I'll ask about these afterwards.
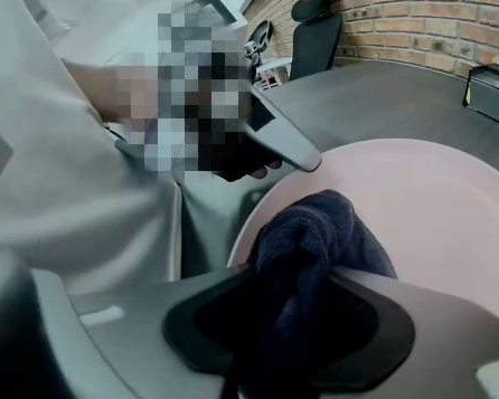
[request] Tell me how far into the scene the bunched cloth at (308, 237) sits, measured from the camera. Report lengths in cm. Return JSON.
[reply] {"estimate_cm": 8.4}
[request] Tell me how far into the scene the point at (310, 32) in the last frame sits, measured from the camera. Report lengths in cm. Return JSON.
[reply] {"estimate_cm": 57.6}
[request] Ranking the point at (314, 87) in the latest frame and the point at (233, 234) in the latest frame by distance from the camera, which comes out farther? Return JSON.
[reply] {"estimate": "point at (314, 87) in the latest frame"}
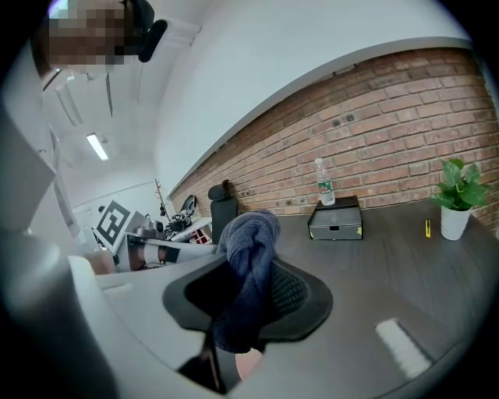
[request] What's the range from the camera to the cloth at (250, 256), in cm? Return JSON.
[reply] {"estimate_cm": 8.3}
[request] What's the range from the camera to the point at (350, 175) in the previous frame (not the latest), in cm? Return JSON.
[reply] {"estimate_cm": 14.2}
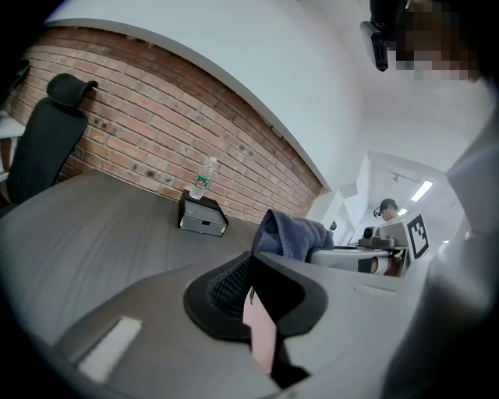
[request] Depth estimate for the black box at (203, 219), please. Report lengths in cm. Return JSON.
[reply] {"estimate_cm": 44.6}
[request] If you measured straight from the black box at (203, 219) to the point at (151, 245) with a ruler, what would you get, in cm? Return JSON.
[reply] {"estimate_cm": 21.3}
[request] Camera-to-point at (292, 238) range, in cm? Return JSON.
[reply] {"estimate_cm": 12.4}
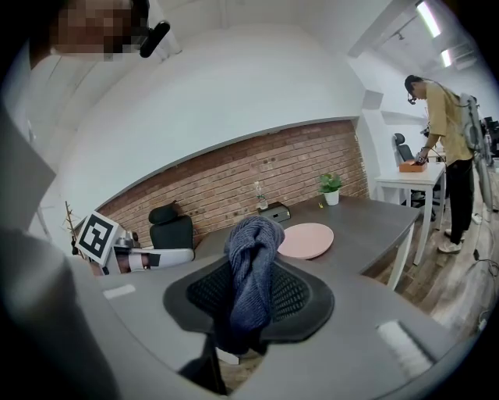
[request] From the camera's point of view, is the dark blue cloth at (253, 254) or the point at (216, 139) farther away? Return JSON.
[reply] {"estimate": "point at (216, 139)"}
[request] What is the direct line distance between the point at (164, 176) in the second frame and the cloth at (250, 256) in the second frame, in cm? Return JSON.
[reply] {"estimate_cm": 302.2}
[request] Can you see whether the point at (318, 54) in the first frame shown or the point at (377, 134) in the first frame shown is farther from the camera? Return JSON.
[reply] {"estimate": "point at (318, 54) in the first frame shown"}
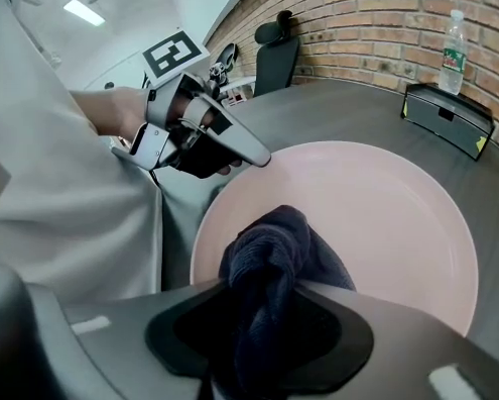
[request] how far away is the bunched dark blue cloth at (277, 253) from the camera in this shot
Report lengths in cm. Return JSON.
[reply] {"estimate_cm": 8.5}
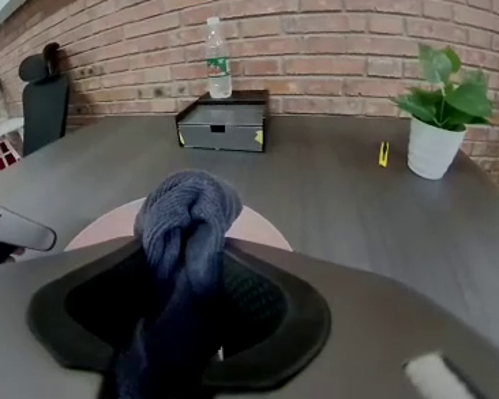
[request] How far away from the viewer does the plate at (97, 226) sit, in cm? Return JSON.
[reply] {"estimate_cm": 21.8}
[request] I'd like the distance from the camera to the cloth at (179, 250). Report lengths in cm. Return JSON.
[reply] {"estimate_cm": 8.7}
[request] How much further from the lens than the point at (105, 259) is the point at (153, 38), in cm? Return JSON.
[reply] {"estimate_cm": 41.1}
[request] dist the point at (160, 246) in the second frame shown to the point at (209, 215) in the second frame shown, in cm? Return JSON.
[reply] {"estimate_cm": 157.2}
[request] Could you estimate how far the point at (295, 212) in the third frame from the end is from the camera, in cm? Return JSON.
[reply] {"estimate_cm": 84.4}
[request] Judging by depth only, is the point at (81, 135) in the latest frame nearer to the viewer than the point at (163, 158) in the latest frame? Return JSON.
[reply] {"estimate": false}
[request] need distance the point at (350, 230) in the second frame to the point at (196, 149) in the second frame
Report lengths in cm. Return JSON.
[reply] {"estimate_cm": 126.7}
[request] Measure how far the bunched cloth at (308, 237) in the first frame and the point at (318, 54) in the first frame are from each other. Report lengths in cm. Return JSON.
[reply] {"estimate_cm": 88.3}
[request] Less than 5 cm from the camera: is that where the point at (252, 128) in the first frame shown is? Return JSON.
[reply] {"estimate": false}
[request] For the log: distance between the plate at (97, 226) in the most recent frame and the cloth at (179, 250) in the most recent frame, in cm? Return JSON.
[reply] {"estimate_cm": 20.5}
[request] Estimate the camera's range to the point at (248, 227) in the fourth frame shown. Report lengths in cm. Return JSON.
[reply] {"estimate_cm": 9.8}
